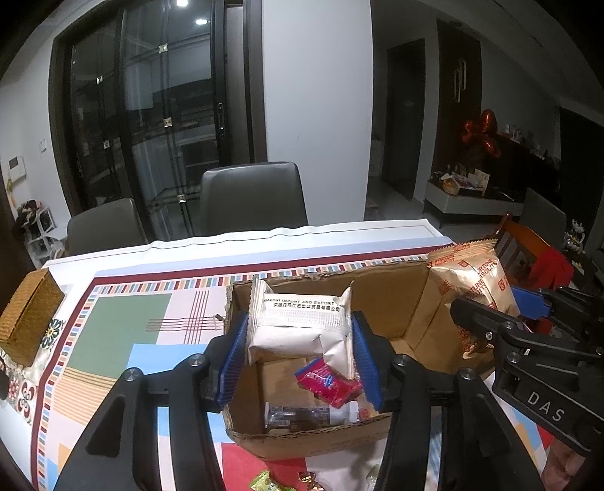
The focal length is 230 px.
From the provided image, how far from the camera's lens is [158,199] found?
1336mm

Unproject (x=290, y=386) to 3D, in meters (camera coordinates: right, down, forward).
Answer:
(-0.012, 0.166, 0.264)

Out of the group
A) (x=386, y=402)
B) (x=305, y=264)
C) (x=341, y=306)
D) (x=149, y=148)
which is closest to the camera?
(x=386, y=402)

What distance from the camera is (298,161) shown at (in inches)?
47.69

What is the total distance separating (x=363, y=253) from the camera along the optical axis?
50.9 centimetres

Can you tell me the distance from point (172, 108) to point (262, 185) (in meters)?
0.883

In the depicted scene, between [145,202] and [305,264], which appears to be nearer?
[305,264]

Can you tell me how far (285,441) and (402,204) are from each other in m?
2.842

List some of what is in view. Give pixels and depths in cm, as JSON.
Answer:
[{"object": "patterned colour-block mat", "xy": [125, 329], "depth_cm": 32.9}, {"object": "table", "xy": [264, 242], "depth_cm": 55.4}]

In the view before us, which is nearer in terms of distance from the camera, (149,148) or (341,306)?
(341,306)

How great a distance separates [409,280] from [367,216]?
162.3 cm

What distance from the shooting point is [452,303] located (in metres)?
0.121

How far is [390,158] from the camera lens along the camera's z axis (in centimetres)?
297.8

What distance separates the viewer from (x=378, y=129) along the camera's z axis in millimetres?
2998

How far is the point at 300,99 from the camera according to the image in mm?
1006

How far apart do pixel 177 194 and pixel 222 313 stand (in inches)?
50.27

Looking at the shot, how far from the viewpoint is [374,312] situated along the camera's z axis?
26.9cm

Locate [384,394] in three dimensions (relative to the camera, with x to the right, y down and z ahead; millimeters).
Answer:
(26, 42, 59)
